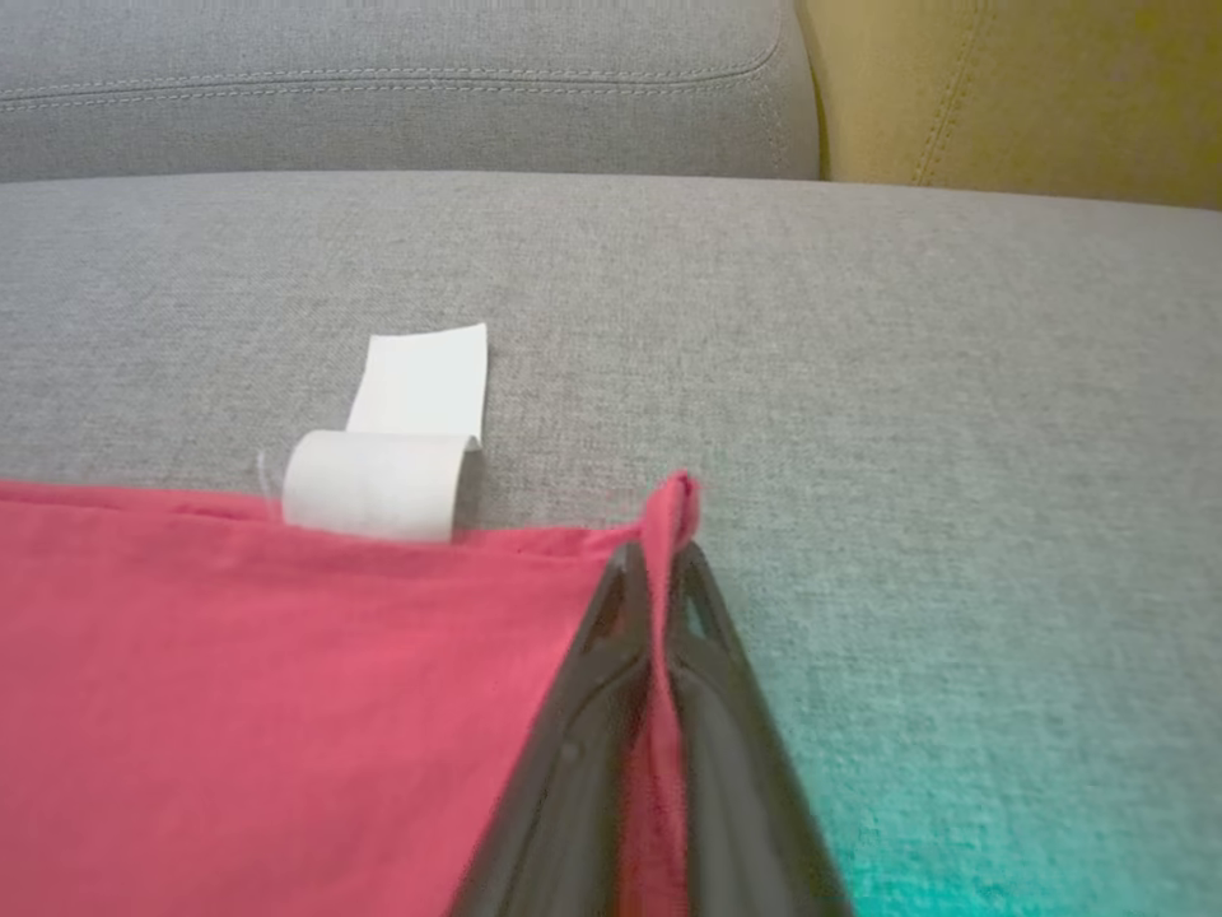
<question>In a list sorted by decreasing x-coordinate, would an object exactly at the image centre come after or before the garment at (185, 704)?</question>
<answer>Before.</answer>
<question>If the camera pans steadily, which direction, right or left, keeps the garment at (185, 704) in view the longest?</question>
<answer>Left.</answer>
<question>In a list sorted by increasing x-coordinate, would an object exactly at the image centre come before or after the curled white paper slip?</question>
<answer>After.</answer>
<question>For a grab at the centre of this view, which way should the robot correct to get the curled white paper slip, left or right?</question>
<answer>Left.</answer>
